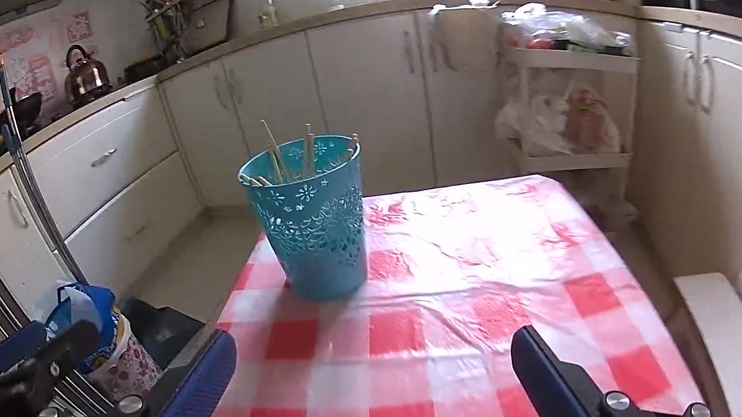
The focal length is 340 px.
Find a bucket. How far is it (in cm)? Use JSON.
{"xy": [317, 227], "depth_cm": 33.0}
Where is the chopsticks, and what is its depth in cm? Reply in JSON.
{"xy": [278, 158], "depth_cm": 39.2}
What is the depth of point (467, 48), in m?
0.806
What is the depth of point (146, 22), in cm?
135.9
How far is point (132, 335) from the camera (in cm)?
68.5
